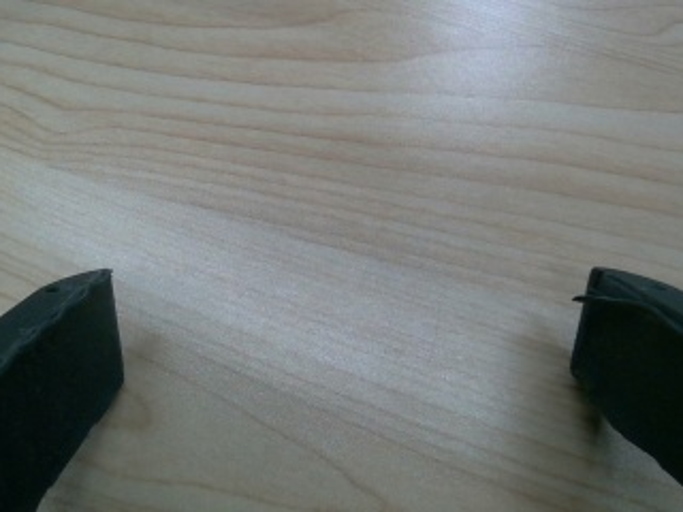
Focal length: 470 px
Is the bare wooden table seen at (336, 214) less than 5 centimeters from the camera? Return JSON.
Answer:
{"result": false}
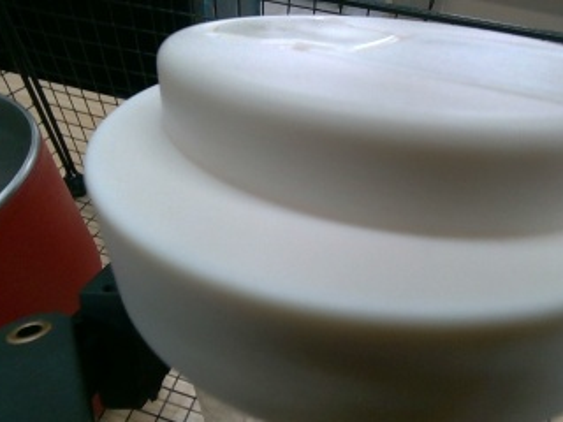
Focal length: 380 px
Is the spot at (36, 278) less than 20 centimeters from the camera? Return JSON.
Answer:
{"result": true}
